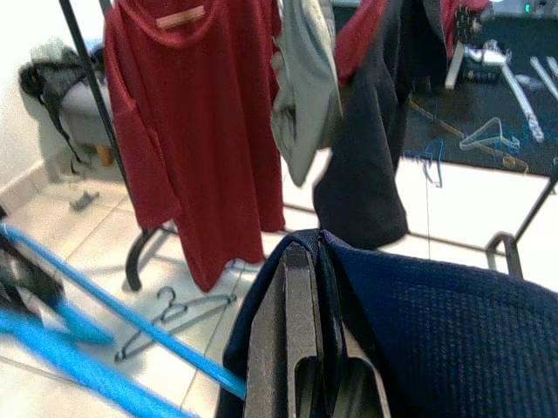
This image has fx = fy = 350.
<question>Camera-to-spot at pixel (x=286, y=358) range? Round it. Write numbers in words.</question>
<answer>Six centimetres.</answer>
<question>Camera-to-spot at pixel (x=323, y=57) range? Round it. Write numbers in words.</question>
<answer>Forty-seven centimetres.</answer>
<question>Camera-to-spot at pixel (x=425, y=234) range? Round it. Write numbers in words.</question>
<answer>One hundred twelve centimetres.</answer>
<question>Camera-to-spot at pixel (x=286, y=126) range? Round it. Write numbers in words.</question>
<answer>Fifty-seven centimetres.</answer>
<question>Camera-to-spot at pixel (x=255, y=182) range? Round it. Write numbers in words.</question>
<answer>Seventy-five centimetres.</answer>
